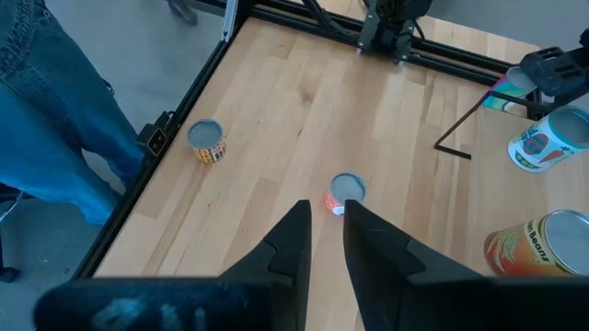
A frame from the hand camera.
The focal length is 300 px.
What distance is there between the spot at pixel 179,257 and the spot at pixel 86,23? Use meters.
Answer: 2.141 m
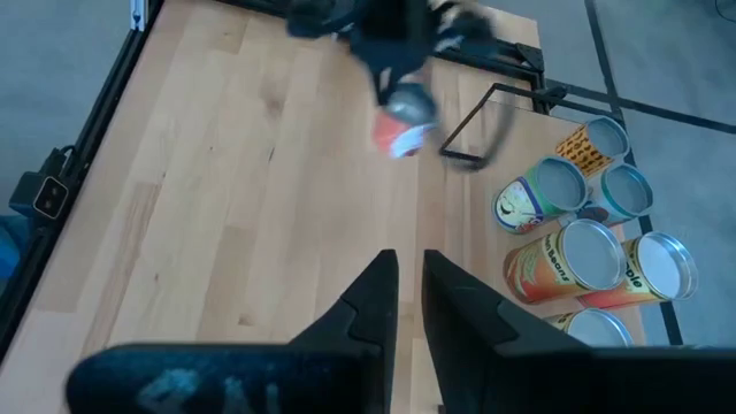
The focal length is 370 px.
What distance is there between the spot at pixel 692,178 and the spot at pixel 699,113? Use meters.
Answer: 0.676 m
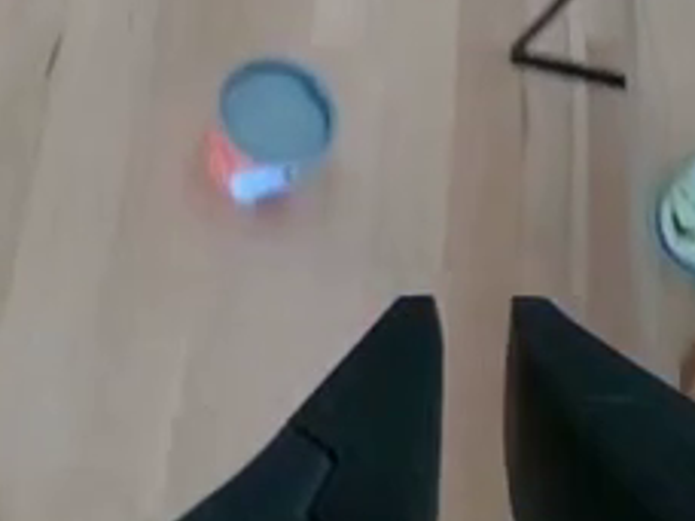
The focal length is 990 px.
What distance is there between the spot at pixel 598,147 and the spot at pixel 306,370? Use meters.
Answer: 0.251 m
